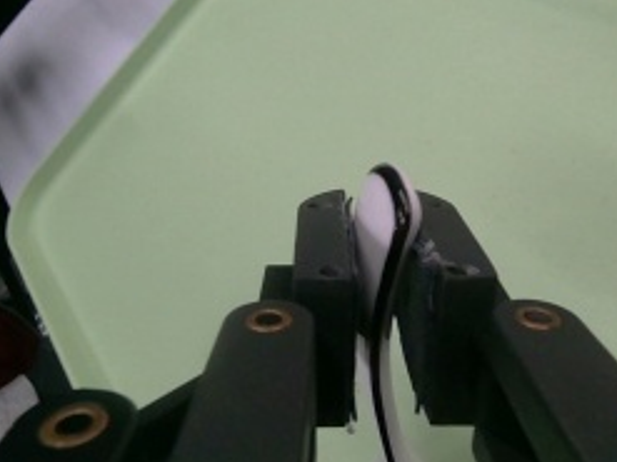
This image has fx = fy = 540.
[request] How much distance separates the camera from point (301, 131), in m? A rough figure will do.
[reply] 0.25 meters.
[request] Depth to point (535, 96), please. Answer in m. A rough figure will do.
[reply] 0.19 meters.
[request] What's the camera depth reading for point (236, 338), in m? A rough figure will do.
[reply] 0.07 meters.
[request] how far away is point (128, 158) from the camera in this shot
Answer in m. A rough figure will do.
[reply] 0.31 meters.
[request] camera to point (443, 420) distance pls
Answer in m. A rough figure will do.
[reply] 0.08 meters.
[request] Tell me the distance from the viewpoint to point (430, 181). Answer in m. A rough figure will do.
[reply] 0.20 meters.
